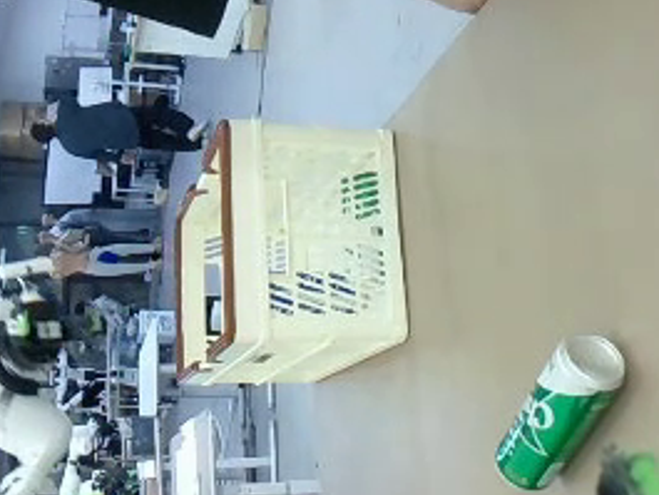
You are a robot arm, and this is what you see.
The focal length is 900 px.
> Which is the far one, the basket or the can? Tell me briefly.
For the basket versus the can, the deeper object is the basket.
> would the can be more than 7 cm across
No.
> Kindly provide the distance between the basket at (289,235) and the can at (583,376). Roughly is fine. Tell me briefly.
The can at (583,376) lies at a distance from the basket at (289,235) of about 45 cm.
